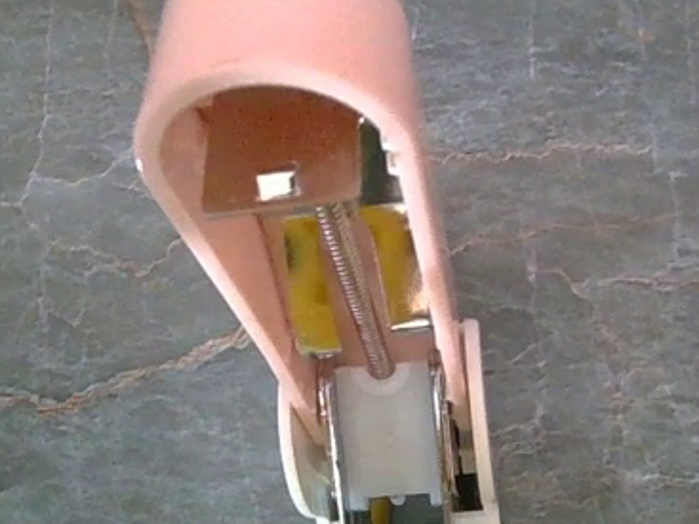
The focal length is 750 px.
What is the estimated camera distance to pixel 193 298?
12.8cm

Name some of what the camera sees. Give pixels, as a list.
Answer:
- open pink plastic stapler [299, 100]

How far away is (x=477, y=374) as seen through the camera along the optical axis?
100 mm

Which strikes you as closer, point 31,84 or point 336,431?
point 336,431

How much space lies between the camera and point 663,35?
0.383 feet

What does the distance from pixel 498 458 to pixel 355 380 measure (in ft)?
0.111

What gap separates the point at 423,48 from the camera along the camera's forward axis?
0.407 feet

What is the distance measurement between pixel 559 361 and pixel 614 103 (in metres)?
0.042

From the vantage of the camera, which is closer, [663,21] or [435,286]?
[435,286]

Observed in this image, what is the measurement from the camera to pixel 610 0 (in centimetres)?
11.9

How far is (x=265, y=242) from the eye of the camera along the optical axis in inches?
2.97

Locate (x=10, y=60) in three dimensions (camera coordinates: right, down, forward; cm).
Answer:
(-5.9, -3.5, 13.9)

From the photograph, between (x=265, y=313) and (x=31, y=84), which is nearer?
(x=265, y=313)

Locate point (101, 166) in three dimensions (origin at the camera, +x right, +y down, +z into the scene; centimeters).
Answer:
(-4.2, -1.6, 13.3)

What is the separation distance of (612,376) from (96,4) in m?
0.108

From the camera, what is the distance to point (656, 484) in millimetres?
110

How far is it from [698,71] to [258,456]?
9.4 centimetres

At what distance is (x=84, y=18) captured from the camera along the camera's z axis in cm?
13.7
